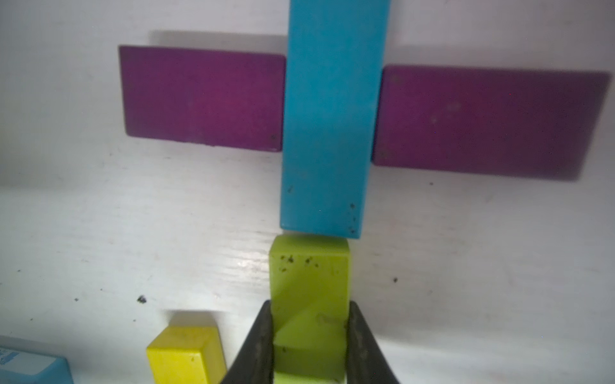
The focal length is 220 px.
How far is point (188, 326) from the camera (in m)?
0.11
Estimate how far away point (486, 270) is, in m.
0.09
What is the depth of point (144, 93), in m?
0.07
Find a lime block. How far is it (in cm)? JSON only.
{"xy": [309, 272], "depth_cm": 7.6}
